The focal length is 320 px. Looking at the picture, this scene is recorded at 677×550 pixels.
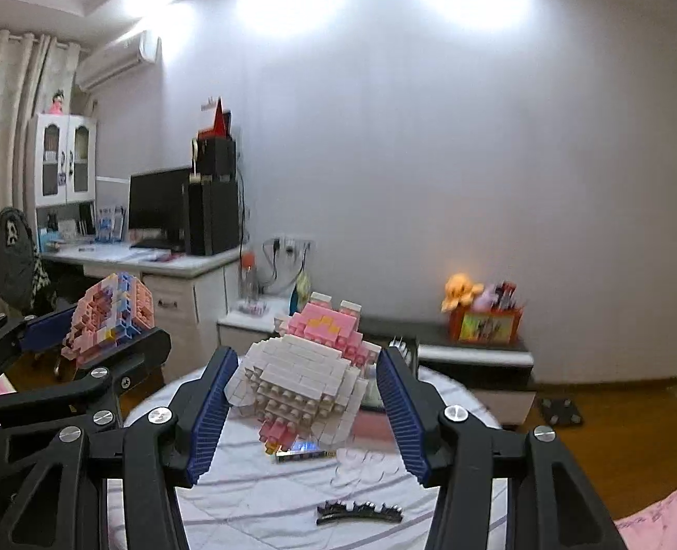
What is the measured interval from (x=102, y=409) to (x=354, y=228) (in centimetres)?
149.8

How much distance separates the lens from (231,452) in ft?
1.13

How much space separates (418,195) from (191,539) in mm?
1472

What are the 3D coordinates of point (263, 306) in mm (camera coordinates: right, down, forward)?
(-359, 153, 1503)

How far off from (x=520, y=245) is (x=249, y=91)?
5.248ft

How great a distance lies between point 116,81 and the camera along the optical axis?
1.65 meters

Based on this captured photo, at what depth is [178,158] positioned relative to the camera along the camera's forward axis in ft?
5.47

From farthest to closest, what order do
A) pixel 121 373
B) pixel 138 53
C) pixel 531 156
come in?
1. pixel 138 53
2. pixel 531 156
3. pixel 121 373

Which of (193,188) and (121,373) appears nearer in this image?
(121,373)

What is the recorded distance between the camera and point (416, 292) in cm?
154.0

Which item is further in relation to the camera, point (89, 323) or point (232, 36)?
point (232, 36)

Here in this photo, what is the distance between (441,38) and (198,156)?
1347mm

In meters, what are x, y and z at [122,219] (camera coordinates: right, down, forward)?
(-1.477, -0.385, 1.823)

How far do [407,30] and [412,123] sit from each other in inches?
20.93

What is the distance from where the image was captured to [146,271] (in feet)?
4.05

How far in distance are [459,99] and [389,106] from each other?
1.144 feet

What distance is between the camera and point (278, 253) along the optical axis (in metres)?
1.64

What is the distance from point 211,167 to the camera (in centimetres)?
133.9

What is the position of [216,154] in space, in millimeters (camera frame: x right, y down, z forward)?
(-556, -564, 1336)

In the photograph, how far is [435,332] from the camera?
1426mm

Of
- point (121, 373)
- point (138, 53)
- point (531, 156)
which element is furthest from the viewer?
point (138, 53)

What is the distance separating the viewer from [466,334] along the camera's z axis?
1.32 meters

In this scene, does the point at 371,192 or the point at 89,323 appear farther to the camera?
the point at 371,192
